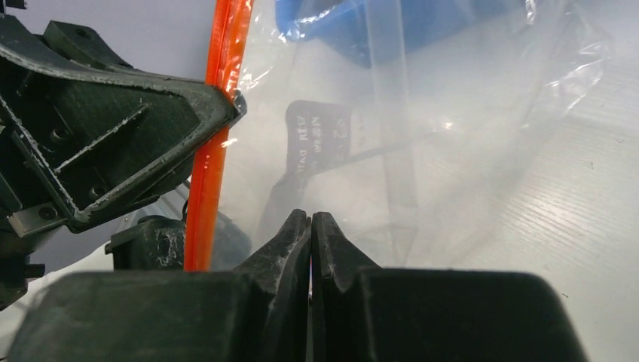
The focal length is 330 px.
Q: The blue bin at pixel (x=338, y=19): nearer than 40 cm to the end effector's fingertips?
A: yep
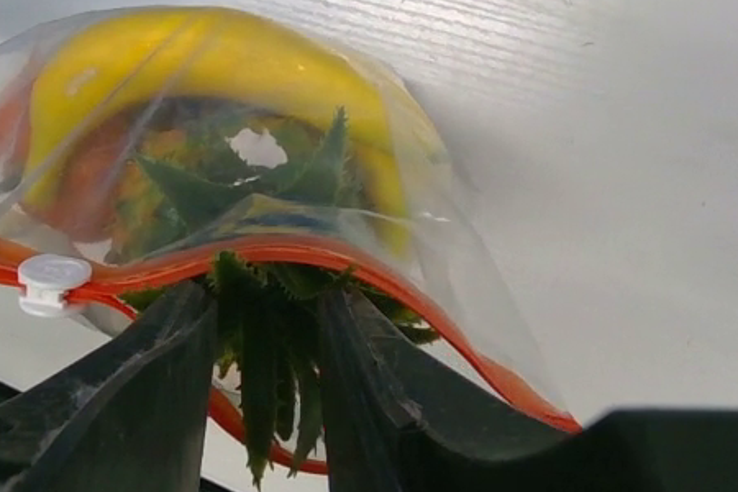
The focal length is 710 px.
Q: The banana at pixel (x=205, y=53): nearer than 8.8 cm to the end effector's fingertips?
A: nope
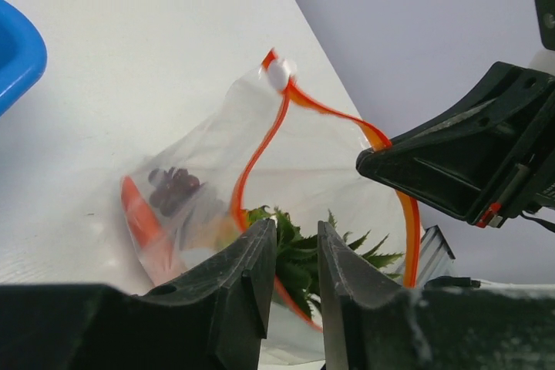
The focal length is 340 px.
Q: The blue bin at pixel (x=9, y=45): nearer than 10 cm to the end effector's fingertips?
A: nope
